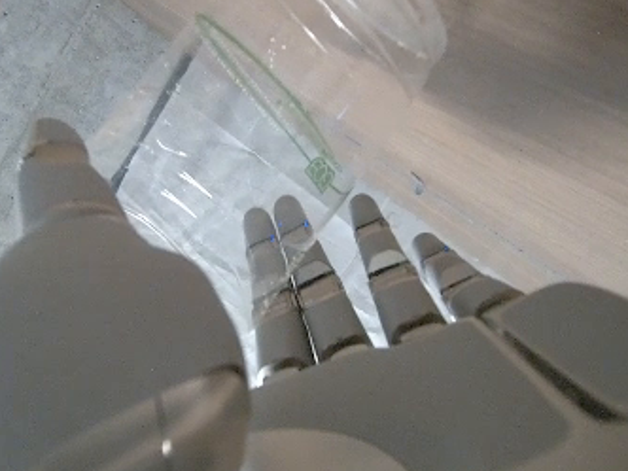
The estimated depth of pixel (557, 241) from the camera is 28.4 centimeters.
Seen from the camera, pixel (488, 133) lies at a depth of 20.1 centimeters.
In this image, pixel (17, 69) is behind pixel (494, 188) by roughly 54.3 centimeters.
